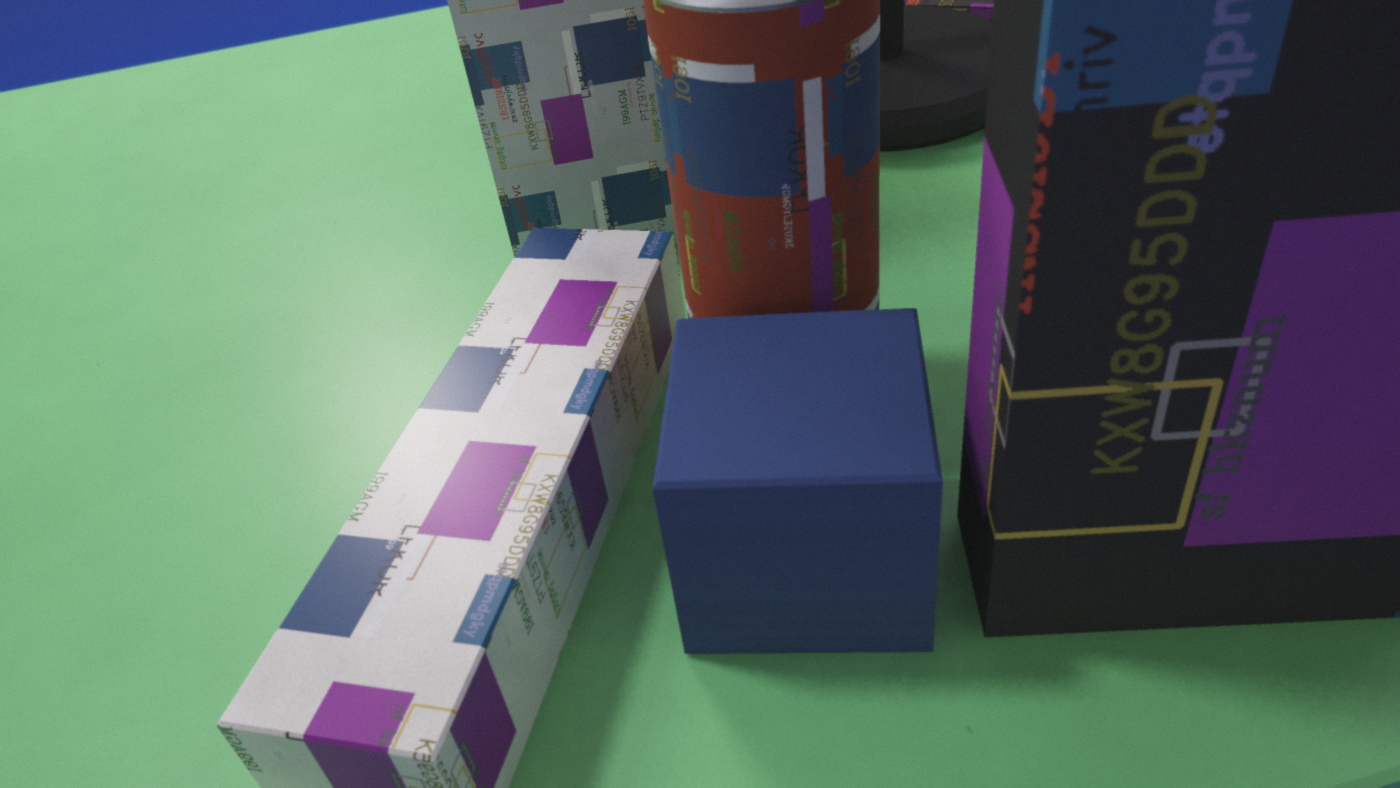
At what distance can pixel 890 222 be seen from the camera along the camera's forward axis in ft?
1.274

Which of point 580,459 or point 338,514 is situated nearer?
point 580,459

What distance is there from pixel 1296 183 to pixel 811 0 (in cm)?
9.8

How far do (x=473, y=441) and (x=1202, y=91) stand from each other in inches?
6.95

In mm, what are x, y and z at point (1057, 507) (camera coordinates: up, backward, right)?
(-23, -217, 74)

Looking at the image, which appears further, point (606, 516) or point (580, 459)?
point (606, 516)

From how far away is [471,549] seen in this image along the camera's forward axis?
23.3cm

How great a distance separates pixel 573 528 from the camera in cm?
25.8

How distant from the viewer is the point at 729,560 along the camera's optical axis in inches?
8.95

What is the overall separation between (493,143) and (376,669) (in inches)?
7.84

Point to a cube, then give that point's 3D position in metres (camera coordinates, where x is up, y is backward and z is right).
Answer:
(800,484), at (-0.018, -0.211, 0.020)

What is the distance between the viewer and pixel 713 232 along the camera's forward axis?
253 mm

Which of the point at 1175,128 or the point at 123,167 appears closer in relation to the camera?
the point at 1175,128

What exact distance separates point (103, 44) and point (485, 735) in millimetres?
2961

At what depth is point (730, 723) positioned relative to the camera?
23.6cm

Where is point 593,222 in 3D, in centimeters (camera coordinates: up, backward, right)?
(6.2, -37.8, -3.8)

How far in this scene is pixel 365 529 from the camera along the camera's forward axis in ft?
0.793

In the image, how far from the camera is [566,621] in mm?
258
